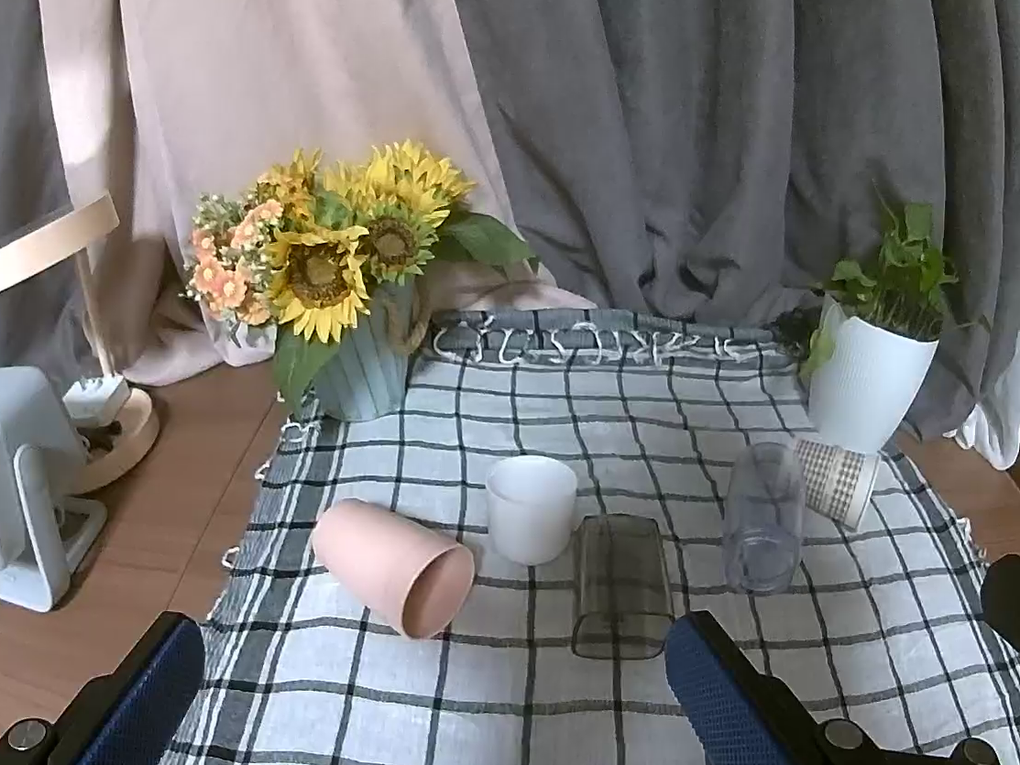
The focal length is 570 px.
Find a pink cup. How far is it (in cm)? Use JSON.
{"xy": [396, 565], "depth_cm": 35.9}
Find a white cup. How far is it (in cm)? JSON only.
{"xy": [531, 508], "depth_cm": 38.7}
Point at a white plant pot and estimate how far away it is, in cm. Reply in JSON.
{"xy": [868, 385], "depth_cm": 44.0}
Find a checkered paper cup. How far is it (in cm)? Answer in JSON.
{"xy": [840, 481], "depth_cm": 39.7}
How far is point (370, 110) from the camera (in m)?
0.515
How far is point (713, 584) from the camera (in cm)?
39.7
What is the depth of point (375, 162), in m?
0.474
